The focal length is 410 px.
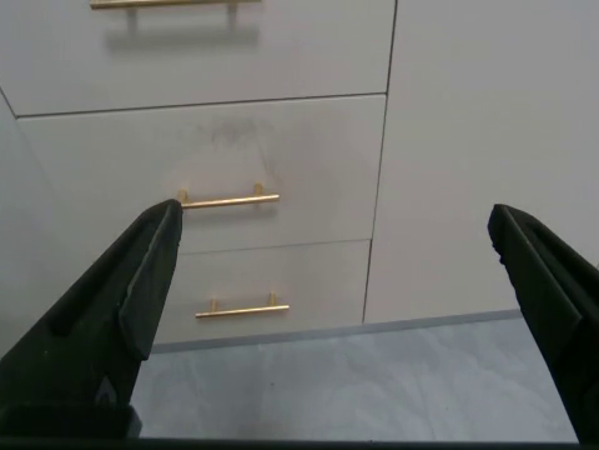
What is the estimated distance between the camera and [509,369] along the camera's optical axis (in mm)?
762

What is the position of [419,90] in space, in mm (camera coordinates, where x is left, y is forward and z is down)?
(-136, 453, -151)

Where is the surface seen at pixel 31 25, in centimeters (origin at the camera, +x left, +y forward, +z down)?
(24.3, 37.2, -18.1)

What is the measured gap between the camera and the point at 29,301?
639 mm

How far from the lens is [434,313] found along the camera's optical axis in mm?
768

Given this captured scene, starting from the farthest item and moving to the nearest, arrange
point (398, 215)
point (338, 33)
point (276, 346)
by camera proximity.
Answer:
point (276, 346) > point (398, 215) > point (338, 33)

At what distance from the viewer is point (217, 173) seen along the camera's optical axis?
1.642ft

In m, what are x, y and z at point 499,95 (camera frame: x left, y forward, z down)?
(-0.234, 0.466, -0.151)

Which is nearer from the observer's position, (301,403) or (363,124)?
(363,124)

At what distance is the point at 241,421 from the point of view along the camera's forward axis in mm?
725

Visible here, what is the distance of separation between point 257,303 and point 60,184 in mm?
340

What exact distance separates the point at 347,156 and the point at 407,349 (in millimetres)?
465

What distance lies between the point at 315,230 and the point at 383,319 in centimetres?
28.3

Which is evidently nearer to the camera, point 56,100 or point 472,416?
point 56,100

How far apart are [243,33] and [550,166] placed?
0.441 meters

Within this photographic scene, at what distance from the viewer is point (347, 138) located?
485 mm

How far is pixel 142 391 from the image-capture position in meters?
0.778

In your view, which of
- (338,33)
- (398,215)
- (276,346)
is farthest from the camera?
(276,346)

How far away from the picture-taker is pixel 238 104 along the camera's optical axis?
445mm

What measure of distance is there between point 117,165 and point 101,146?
0.028 meters

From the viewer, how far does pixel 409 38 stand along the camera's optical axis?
41.2cm

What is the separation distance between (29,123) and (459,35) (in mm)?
460
